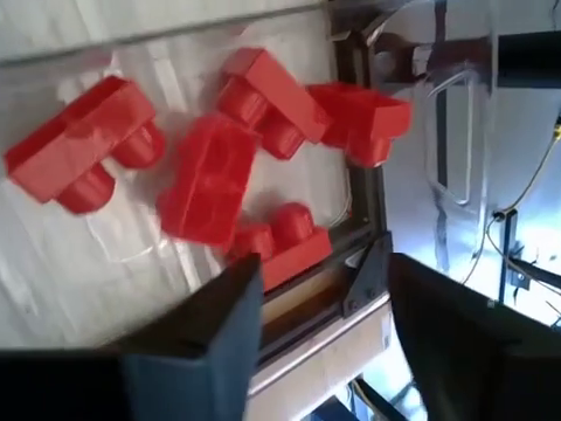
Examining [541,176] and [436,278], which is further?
[541,176]

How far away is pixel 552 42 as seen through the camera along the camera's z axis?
3.010 feet

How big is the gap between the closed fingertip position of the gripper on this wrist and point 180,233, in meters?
0.116

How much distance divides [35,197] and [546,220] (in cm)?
312.8

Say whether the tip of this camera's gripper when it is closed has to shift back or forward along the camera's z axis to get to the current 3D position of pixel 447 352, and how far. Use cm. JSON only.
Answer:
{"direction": "back", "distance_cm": 3.6}

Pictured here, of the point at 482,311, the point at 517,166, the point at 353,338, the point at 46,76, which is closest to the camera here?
the point at 482,311

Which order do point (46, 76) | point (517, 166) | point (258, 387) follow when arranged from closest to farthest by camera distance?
1. point (46, 76)
2. point (258, 387)
3. point (517, 166)

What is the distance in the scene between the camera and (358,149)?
0.774ft

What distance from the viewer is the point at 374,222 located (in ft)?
1.047

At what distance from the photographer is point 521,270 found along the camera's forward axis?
2.373 m

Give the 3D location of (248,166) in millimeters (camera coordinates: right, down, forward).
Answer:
(-17, -24, 207)

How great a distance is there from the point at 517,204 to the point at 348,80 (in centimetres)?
247.3

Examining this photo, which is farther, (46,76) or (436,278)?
(46,76)

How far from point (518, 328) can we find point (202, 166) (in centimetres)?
16.4

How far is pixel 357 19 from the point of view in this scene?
9.78 inches

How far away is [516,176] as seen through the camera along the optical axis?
2194 mm

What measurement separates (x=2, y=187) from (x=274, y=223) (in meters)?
0.152

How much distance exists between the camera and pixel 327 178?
29.0cm

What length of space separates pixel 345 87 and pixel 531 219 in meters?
2.732

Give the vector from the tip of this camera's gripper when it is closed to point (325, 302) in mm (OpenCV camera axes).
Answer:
(26, 60, 215)

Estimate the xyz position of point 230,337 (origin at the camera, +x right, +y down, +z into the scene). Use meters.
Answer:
(-0.009, 0.023, 0.068)

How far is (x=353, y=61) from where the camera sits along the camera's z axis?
0.852ft

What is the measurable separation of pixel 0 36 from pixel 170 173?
3.88 inches

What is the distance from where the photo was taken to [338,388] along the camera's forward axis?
1.227 ft

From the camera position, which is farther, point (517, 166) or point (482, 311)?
point (517, 166)

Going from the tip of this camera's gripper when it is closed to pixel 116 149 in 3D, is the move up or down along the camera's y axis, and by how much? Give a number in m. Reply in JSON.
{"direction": "up", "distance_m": 0.047}

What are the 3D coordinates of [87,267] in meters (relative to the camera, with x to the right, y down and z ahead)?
(-0.109, 0.032, 0.214)
